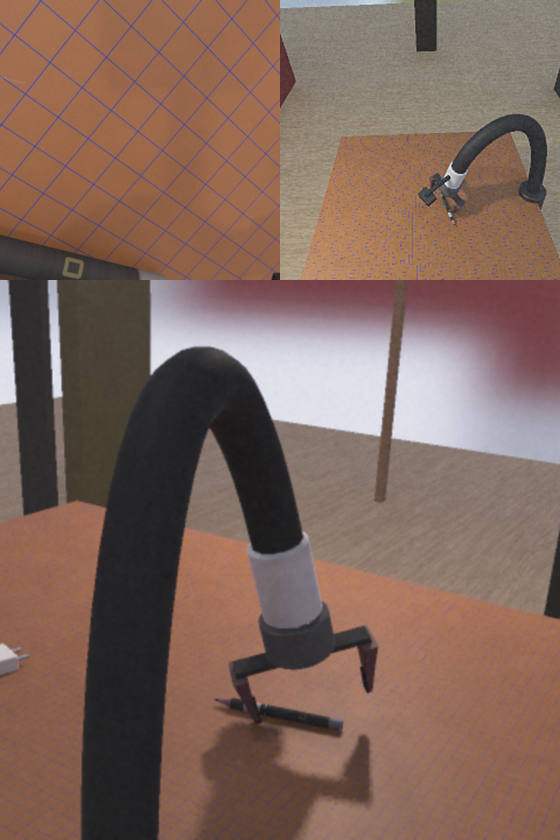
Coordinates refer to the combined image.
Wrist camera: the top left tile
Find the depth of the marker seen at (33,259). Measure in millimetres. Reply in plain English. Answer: Looking through the camera, the marker seen at (33,259) is about 107 mm away.
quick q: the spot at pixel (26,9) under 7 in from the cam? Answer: yes
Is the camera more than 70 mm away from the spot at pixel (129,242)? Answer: yes
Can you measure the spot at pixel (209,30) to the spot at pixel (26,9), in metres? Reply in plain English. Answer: The direct distance between the spot at pixel (209,30) and the spot at pixel (26,9) works out to 0.056 m.
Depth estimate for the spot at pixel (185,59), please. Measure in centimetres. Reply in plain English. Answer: The camera is separated from the spot at pixel (185,59) by 10.9 cm.
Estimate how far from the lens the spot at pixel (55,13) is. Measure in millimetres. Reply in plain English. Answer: From where the picture was taken, the spot at pixel (55,13) is about 94 mm away.
